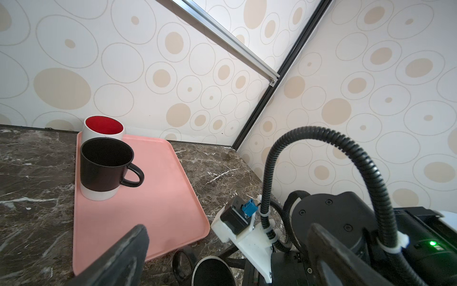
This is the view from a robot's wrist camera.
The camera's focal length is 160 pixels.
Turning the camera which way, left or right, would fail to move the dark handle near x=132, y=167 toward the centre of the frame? right
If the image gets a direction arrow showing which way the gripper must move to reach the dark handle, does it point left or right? left
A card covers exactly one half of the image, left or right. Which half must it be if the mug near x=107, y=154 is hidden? left
